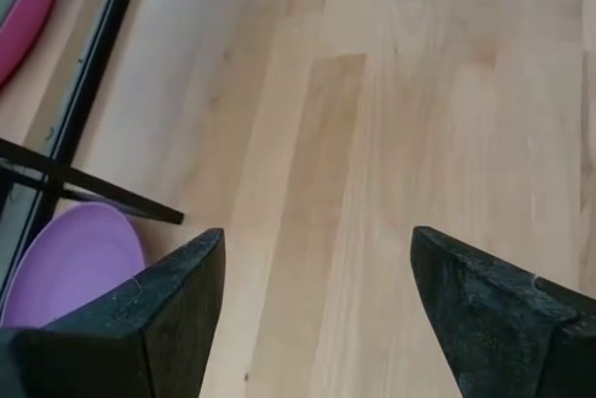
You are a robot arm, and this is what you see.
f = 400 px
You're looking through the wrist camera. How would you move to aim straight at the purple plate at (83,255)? 21.3cm to the left and 14.9cm down
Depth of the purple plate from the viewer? 39.7cm
